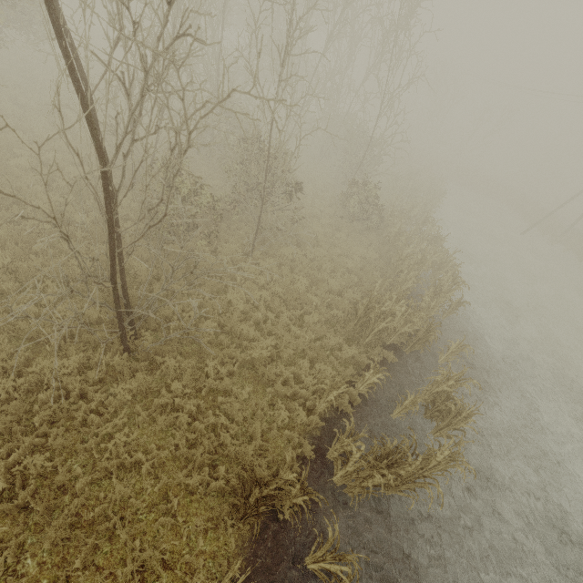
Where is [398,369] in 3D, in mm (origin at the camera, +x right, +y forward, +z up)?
(3560, 9695, -2590)

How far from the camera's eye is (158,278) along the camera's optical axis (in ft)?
30.3

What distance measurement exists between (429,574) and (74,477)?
7082 mm

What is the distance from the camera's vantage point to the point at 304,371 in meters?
8.13

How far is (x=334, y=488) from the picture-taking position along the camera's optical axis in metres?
6.41

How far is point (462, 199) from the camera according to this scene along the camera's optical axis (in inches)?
1254

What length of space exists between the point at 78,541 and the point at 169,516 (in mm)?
1335

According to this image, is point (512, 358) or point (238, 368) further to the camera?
point (512, 358)

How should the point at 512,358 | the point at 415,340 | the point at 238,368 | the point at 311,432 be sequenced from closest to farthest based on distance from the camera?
the point at 311,432
the point at 238,368
the point at 415,340
the point at 512,358

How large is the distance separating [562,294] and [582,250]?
13565mm

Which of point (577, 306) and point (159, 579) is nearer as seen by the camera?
point (159, 579)

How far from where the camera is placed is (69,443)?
5.50 meters

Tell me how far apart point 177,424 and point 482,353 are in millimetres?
11743

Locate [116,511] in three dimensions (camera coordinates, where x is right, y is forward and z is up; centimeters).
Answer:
(-302, 502, -379)

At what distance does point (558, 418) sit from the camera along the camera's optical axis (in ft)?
34.8

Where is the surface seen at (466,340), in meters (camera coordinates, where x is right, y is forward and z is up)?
(7.38, 12.27, -2.05)

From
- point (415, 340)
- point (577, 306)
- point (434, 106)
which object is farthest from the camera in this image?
point (434, 106)

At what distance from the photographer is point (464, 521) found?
22.5ft

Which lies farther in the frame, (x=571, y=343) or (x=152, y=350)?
(x=571, y=343)

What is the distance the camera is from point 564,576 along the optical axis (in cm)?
672

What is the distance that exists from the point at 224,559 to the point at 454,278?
39.0 ft

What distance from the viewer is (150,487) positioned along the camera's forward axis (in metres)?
5.39

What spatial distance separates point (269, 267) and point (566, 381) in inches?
536
